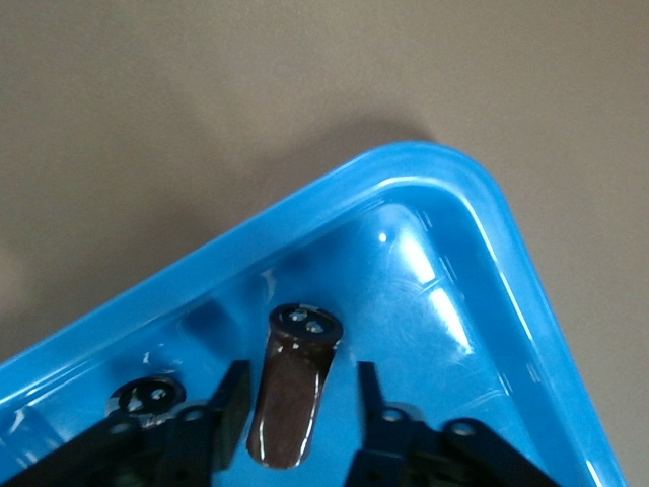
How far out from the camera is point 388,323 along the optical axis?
6.72 inches

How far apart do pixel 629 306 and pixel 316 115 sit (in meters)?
0.164

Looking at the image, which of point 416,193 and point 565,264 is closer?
point 416,193

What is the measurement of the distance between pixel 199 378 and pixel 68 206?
0.089m

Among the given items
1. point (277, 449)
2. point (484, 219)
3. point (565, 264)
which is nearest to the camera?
point (484, 219)

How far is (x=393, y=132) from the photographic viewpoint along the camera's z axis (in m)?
0.150

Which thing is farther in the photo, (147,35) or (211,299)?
(211,299)

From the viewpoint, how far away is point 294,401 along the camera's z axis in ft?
0.476

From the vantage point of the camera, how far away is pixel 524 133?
153 mm

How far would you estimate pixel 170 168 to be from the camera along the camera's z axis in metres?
0.150

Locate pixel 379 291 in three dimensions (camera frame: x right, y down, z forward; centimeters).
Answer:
(2.2, 1.8, 16.6)

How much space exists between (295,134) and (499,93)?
7.9 cm

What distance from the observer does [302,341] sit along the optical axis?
0.453 feet

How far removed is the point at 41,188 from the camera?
5.89 inches

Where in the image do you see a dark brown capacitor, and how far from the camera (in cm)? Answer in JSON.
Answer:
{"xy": [292, 391], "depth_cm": 14.4}

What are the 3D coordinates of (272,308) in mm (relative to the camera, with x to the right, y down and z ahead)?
(-23, 26, 166)

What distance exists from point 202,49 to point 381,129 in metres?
0.071

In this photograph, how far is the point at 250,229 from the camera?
0.125 m
